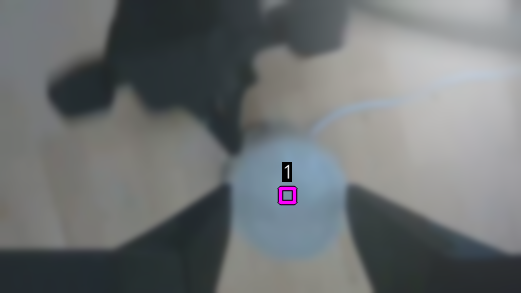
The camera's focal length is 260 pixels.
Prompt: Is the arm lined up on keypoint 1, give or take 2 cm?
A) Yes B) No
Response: A

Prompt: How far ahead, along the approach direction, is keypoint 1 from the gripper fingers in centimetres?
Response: 1.1 cm

